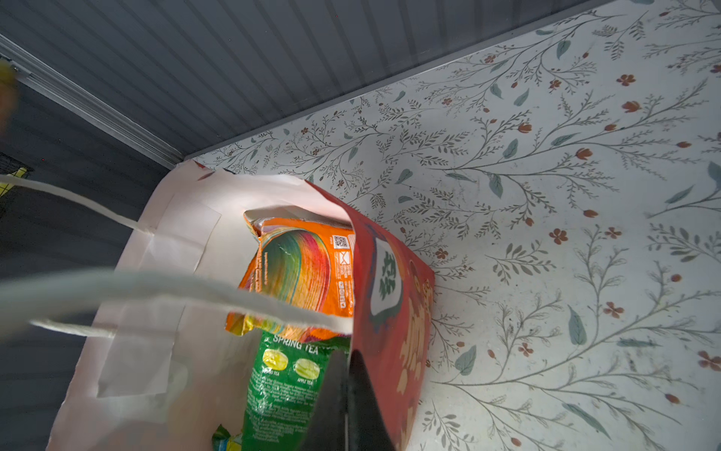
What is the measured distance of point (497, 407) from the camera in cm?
25.7

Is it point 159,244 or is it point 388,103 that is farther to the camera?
point 388,103

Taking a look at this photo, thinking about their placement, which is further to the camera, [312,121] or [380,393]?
[312,121]

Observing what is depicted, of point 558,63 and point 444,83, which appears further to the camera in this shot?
point 444,83

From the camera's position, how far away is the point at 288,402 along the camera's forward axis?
0.15 meters

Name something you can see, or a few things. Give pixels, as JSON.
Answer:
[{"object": "white cord handle", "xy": [156, 288]}]

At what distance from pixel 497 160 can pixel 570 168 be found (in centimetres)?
8.0

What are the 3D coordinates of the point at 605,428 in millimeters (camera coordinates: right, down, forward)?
(227, 171, 222)

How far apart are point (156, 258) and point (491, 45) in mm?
558

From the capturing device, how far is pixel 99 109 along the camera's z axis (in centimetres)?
65.4

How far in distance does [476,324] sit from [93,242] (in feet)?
2.80

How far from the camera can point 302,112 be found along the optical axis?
59.9cm

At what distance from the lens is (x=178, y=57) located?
0.53 m

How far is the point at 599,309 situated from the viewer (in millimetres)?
251

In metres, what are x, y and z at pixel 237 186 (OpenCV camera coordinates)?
(-0.076, -0.022, 0.176)

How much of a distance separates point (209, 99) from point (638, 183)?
2.580ft

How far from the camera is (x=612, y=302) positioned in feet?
0.82

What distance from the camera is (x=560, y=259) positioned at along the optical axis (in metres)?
0.28
